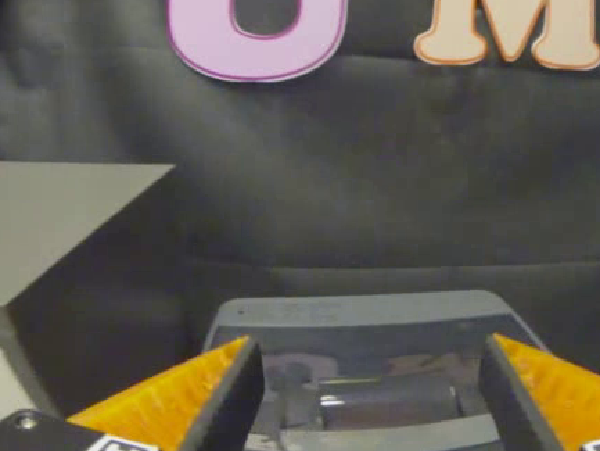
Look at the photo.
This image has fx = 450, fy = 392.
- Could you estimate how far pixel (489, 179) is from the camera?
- Estimated at 0.656 m.
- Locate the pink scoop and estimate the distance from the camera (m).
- This image doesn't seem to have a pink scoop in it.
